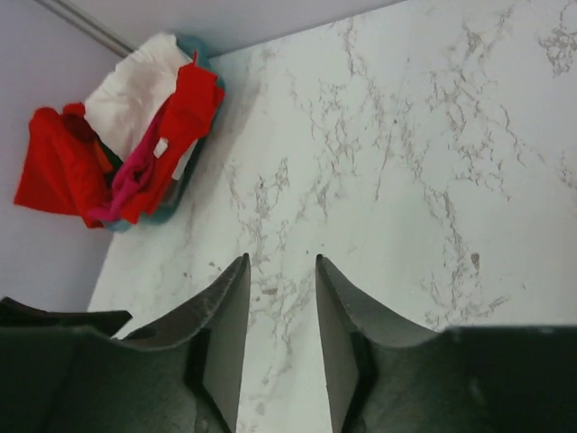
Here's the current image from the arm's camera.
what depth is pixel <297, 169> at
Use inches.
~19 inches
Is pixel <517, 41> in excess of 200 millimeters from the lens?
Yes
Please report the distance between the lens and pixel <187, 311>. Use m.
~0.09 meters
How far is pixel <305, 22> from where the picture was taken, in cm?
~55 centimeters
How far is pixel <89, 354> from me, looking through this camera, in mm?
~37 millimeters
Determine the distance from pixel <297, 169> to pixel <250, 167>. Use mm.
~95 millimeters
